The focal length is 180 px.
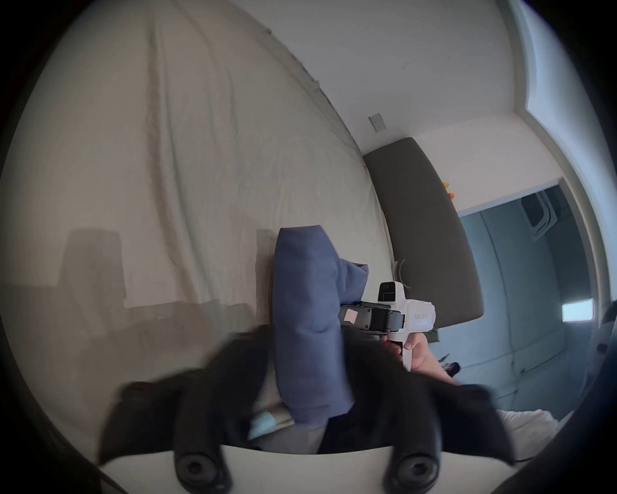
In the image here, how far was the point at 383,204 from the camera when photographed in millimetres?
1226

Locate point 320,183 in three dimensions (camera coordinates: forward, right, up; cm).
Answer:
(35.9, 2.4, 13.3)

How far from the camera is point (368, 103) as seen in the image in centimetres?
104.9

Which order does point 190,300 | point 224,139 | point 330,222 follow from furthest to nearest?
point 330,222 > point 224,139 > point 190,300

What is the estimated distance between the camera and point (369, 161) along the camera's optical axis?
4.674 feet

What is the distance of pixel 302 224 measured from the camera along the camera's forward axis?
0.836 feet

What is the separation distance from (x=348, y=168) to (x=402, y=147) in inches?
40.73

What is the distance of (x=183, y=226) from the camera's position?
4.43 inches

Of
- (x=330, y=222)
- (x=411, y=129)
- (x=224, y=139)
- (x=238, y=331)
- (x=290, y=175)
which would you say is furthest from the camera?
(x=411, y=129)

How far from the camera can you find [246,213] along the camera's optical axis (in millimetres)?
170

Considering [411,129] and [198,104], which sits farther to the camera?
[411,129]

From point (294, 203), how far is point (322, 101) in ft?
2.962

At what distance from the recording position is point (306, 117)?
0.436 meters

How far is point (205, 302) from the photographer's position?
4.42 inches

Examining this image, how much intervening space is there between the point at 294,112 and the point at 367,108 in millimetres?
1127

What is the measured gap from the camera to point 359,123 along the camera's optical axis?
122.1 centimetres

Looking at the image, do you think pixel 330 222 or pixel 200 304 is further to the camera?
pixel 330 222

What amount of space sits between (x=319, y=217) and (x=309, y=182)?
0.224ft

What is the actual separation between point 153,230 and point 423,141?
5.945ft

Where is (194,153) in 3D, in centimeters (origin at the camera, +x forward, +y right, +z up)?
(12.9, -10.2, 8.4)

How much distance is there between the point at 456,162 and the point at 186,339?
1.679 meters

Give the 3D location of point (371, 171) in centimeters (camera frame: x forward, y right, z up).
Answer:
(137.4, 52.3, 63.3)

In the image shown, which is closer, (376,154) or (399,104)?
(399,104)
